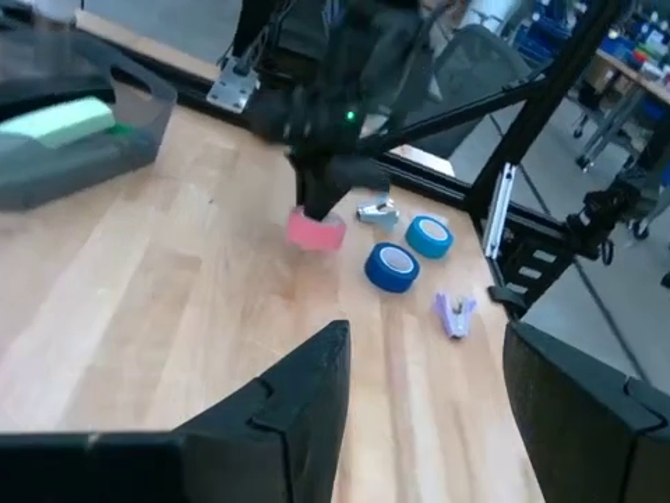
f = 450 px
The range from the camera to the blue tape at pixel (392,264) is 20.2 inches.
From the image, the width of the blue tape at pixel (392,264) is estimated at 2.2 inches.
